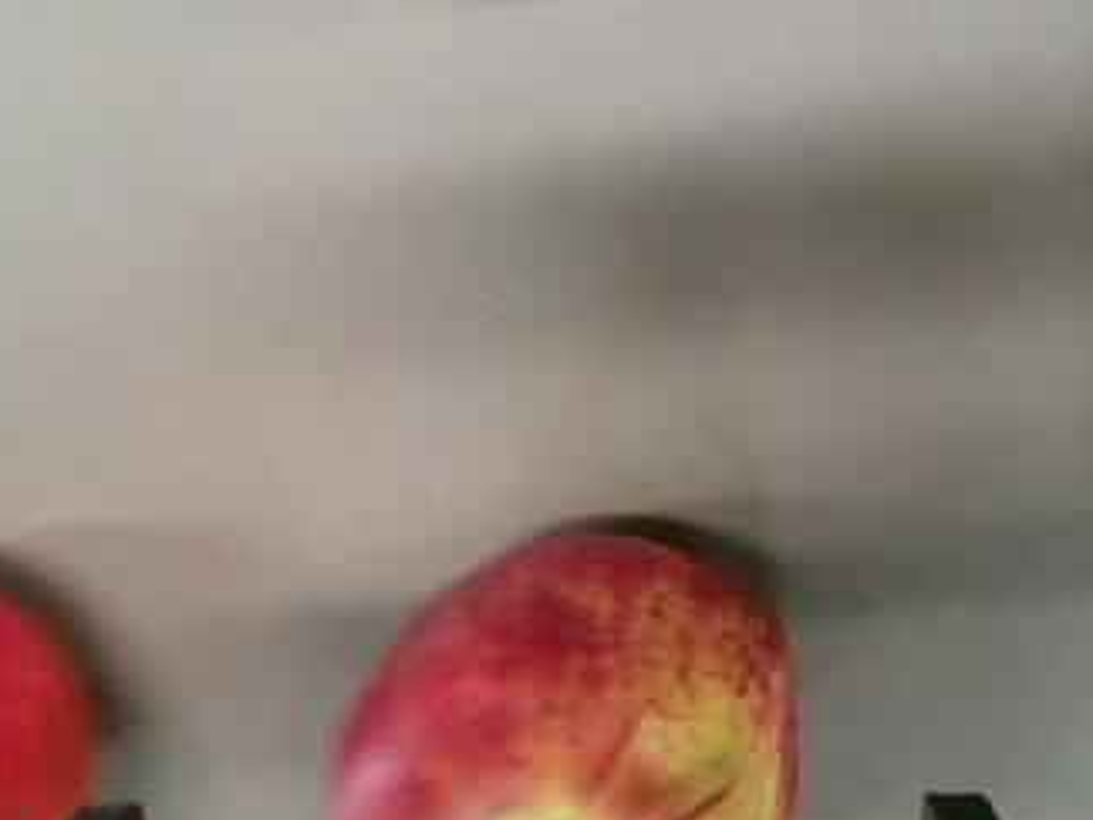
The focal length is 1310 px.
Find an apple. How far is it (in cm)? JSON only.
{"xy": [565, 774], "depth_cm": 17.6}
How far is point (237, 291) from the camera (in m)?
0.220
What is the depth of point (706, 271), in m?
0.208
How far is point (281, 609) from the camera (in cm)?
23.9
